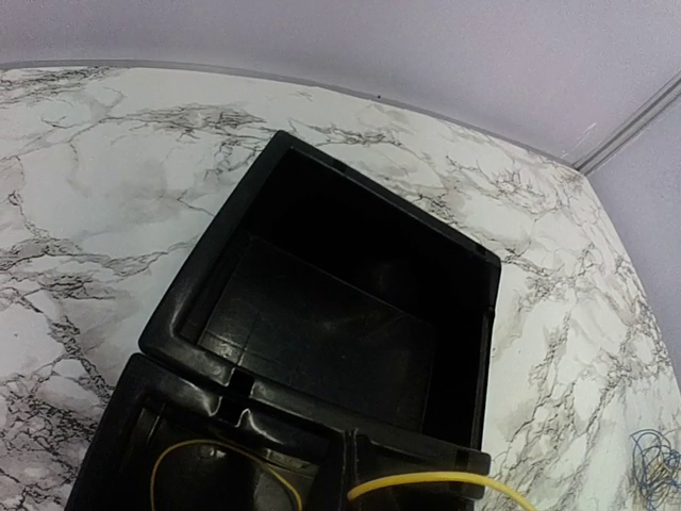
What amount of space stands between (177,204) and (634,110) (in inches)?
31.34

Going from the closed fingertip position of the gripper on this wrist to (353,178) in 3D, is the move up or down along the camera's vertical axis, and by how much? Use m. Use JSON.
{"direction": "up", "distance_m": 0.094}

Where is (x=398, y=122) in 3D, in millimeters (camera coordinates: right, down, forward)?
(56, -151, 368)

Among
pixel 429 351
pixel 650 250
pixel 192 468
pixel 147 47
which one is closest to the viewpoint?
pixel 192 468

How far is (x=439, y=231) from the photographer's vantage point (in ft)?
0.591

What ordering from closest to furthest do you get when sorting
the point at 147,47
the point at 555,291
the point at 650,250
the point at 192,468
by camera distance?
the point at 192,468 < the point at 147,47 < the point at 555,291 < the point at 650,250

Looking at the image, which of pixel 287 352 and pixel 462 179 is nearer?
pixel 287 352

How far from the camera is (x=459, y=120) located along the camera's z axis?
48.3cm

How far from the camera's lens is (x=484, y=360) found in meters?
0.201

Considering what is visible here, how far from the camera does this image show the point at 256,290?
20.5 centimetres

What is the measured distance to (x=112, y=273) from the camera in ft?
0.566

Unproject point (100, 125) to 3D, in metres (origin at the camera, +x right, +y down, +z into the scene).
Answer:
(-0.182, -0.102, 0.210)

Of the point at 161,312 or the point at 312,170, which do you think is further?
the point at 312,170

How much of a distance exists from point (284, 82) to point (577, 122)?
20.84 inches

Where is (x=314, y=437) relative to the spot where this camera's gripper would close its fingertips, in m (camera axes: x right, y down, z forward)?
(-0.011, 0.002, 0.012)

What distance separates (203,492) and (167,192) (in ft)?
0.587

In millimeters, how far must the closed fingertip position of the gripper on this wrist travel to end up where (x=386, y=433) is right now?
26

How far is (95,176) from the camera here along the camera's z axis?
19.2 centimetres

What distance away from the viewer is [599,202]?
594mm

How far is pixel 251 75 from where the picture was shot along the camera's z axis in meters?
0.321

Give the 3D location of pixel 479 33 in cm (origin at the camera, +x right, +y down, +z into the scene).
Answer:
(15.5, -26.9, 34.4)

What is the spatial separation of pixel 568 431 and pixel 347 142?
33.8 cm

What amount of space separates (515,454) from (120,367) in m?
0.272

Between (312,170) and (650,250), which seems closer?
(312,170)

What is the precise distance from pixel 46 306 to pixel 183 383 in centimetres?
12.4

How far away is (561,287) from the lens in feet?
1.190

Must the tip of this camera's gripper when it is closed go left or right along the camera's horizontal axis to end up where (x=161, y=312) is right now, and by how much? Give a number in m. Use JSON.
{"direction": "left", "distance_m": 0.060}
